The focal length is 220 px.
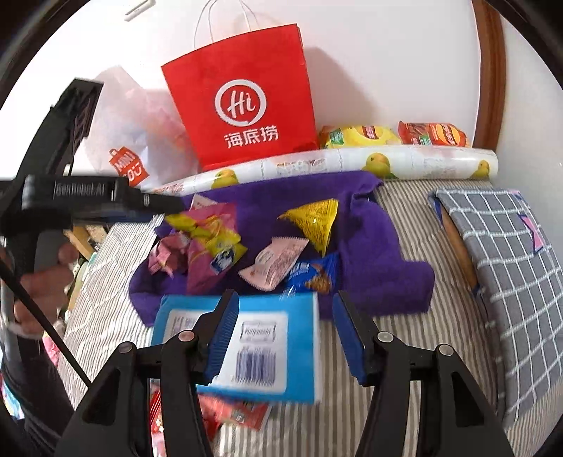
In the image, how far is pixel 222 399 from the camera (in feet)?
0.48

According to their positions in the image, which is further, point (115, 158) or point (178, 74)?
point (115, 158)

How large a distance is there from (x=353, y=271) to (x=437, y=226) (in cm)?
16.1

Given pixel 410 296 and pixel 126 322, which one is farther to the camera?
pixel 126 322

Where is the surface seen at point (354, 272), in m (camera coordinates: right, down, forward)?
(0.075, 0.036, 0.226)

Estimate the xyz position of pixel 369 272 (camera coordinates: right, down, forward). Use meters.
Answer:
(0.087, 0.035, 0.214)

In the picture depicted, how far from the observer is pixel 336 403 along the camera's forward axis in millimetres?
153

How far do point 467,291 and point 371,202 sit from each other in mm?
173

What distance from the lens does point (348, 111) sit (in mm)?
403

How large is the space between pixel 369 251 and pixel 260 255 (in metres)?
0.13

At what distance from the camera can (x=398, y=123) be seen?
0.40 meters

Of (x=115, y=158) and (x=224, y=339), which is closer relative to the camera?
(x=224, y=339)

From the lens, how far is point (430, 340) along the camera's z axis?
0.554ft

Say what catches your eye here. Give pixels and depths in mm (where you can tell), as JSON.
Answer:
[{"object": "grey checked cushion", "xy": [510, 264]}, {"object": "blue box", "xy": [246, 338], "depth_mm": 154}]

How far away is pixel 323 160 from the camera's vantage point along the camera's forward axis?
0.32m

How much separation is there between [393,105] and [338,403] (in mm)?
540

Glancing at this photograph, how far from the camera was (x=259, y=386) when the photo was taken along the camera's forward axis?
129mm

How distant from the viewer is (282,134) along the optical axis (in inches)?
13.19
